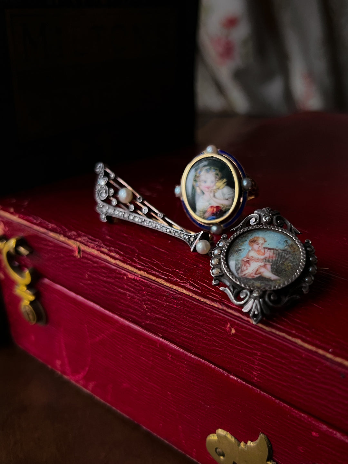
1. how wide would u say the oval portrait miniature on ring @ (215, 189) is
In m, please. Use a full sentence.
The span of the oval portrait miniature on ring @ (215, 189) from edge to edge is 0.02 m.
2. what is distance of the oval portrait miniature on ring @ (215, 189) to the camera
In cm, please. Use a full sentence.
The oval portrait miniature on ring @ (215, 189) appears at a camera distance of 20 cm.
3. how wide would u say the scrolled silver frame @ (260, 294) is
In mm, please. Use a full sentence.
To grasp the scrolled silver frame @ (260, 294), the gripper must open about 25 mm.
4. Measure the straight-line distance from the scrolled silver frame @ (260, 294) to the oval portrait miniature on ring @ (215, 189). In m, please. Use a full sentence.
The straight-line distance between the scrolled silver frame @ (260, 294) and the oval portrait miniature on ring @ (215, 189) is 0.04 m.
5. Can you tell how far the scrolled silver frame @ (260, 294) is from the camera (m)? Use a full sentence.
In camera coordinates, the scrolled silver frame @ (260, 294) has a depth of 0.17 m.
